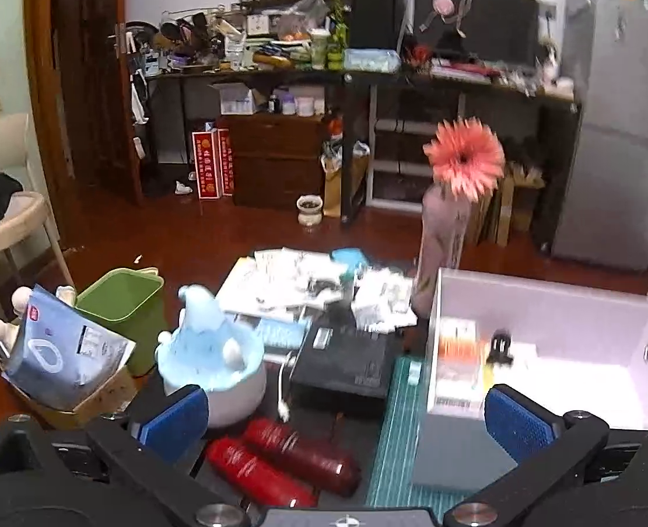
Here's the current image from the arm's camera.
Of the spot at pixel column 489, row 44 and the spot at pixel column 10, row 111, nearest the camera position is the spot at pixel column 10, row 111.
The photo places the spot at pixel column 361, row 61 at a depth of 1.59 m.
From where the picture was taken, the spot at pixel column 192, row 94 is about 2.39 m away.
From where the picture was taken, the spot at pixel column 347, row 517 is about 0.06 m away.
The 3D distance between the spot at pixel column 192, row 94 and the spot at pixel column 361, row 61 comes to 1.25 m.
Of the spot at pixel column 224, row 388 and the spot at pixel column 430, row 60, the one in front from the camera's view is the spot at pixel column 224, row 388.
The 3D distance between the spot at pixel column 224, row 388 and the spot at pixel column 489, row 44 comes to 1.99 m.
